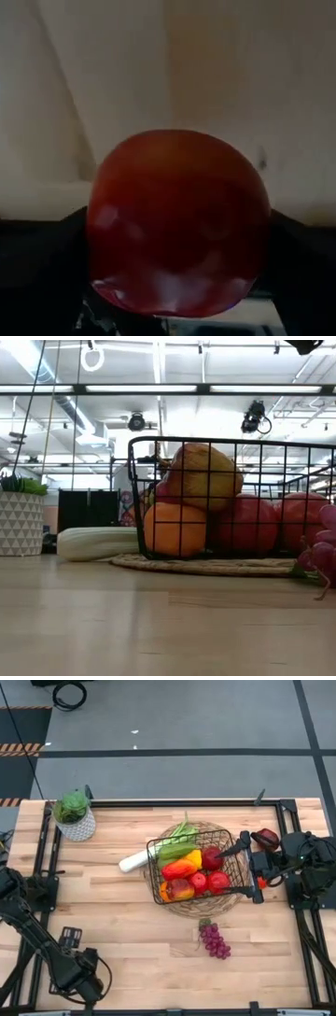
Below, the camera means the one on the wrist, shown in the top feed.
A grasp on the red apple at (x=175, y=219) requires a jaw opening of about 5 cm.
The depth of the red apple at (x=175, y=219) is 8 cm.
